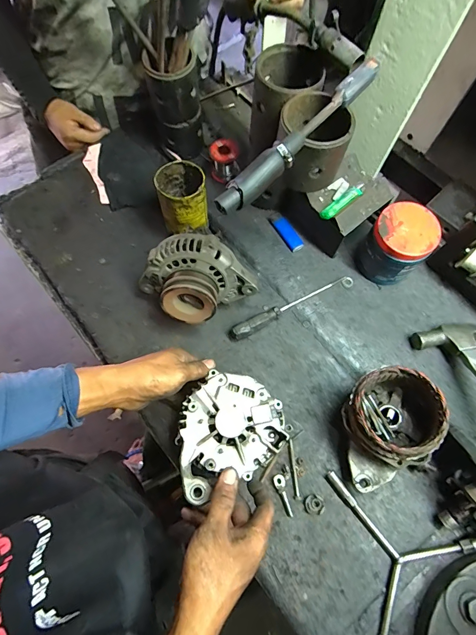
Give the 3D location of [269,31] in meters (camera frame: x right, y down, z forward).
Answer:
(0.052, -0.468, 0.574)

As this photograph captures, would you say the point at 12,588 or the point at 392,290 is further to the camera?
the point at 392,290

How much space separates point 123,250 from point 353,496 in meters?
0.534

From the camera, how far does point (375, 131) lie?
29.15 inches

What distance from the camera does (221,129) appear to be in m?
0.721

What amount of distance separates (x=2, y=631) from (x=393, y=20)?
87.8 cm

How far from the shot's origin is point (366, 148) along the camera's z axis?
782 mm

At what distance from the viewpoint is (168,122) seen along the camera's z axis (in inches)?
24.15

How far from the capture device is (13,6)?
0.613 meters

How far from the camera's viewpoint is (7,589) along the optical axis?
23.0 centimetres

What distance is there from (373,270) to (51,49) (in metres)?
0.682

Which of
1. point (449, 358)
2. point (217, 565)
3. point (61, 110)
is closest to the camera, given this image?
point (217, 565)

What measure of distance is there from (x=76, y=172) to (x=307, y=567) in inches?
29.90

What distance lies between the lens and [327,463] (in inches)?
19.69

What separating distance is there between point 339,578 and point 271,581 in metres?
0.087

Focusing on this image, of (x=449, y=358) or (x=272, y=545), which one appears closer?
(x=272, y=545)

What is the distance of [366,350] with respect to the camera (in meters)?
0.559

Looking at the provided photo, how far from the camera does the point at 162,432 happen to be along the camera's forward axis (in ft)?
1.691

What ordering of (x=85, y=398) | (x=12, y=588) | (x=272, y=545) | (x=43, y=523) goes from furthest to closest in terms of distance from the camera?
(x=272, y=545) → (x=85, y=398) → (x=43, y=523) → (x=12, y=588)

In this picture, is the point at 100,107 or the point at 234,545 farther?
the point at 100,107

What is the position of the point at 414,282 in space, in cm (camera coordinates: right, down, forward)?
(30.4, -6.0, 60.4)

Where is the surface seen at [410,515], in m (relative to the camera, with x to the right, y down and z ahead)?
(0.237, 0.272, 0.481)

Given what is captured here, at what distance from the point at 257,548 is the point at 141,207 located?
1.869 feet
